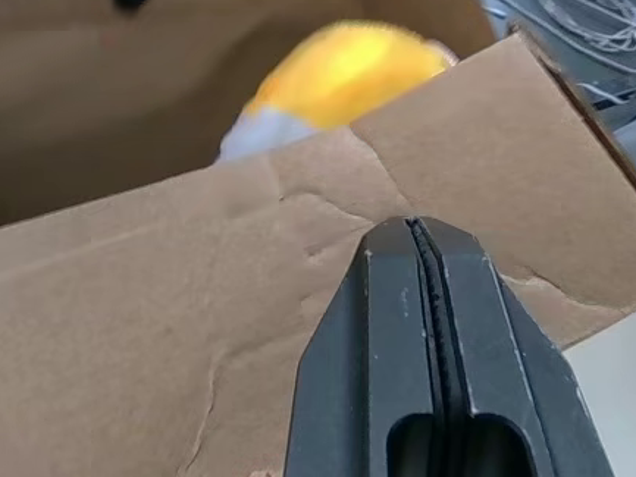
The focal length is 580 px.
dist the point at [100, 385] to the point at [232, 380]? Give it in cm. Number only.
2.1
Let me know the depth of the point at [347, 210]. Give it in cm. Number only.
10.9
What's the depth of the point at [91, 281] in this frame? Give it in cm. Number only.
10.1
